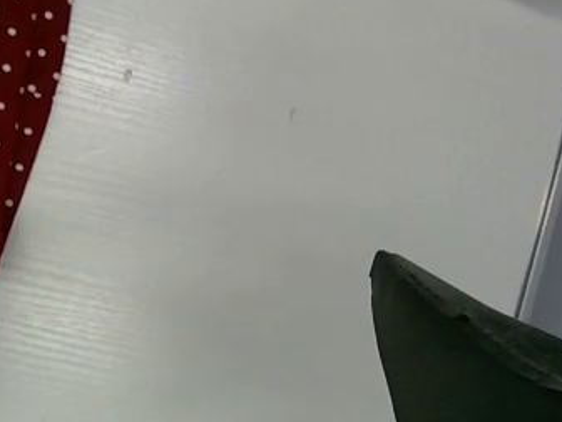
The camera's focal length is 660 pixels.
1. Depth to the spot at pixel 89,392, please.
From the viewpoint of this photo, the spot at pixel 89,392 is 0.320m away.
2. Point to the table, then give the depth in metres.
233,164, 0.341m
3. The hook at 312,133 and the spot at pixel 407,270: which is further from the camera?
I can't see the hook here.
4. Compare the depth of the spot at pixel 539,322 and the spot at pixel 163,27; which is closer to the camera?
Out of the spot at pixel 539,322 and the spot at pixel 163,27, closest to the camera is the spot at pixel 163,27.
